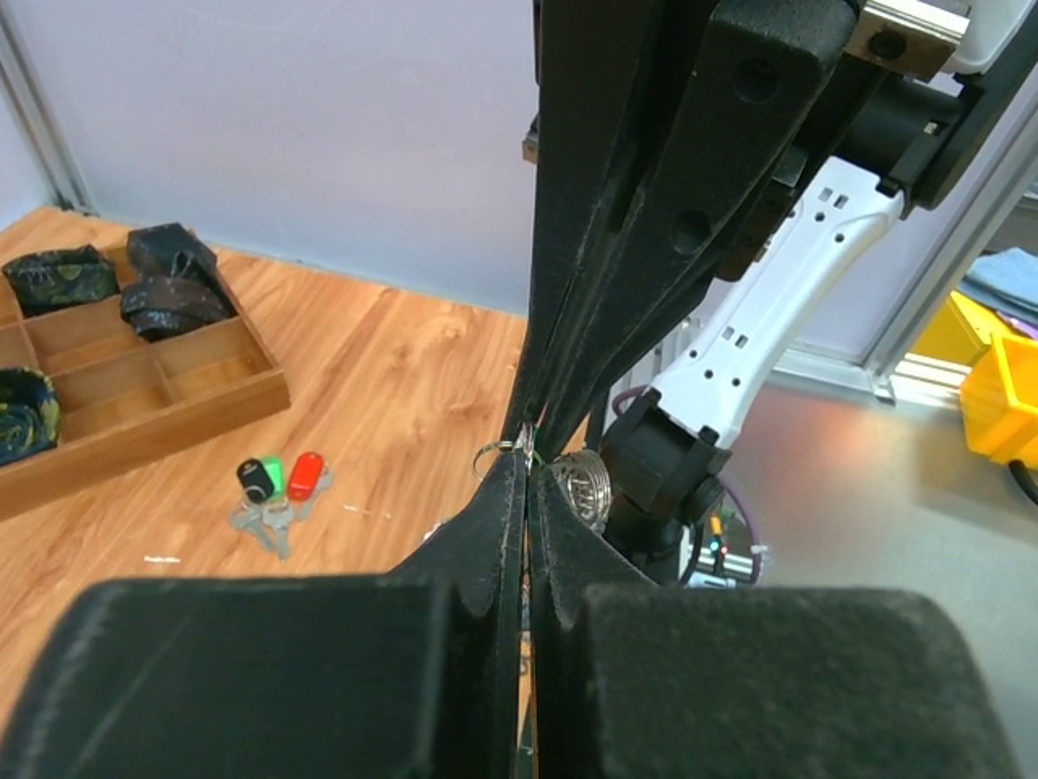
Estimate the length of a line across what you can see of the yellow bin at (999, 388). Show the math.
Actual size ≈ 13.4 cm
Opposite edges: (999, 335), (999, 463)
Size in pixels = 463 - 335 = 128 px
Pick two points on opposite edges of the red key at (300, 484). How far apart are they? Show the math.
Actual size ≈ 4.5 cm
Opposite edges: (293, 501), (315, 453)
Size in pixels = sqrt((315 - 293)^2 + (501 - 453)^2) = 53 px
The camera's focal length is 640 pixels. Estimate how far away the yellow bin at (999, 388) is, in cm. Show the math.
Distance = focal length * actual size / size in pixels = 640 * 13.4 / 128 = 67.0 cm
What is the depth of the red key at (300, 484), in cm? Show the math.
Distance = focal length * actual size / size in pixels = 640 * 4.5 / 53 = 54.3 cm
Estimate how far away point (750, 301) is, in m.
0.415
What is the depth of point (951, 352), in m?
1.005
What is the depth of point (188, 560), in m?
0.479
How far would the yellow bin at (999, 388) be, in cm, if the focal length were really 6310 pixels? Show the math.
Distance = focal length * actual size / size in pixels = 6310 * 13.4 / 128 = 660.6 cm
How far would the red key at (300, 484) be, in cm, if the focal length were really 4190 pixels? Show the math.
Distance = focal length * actual size / size in pixels = 4190 * 4.5 / 53 = 355.8 cm
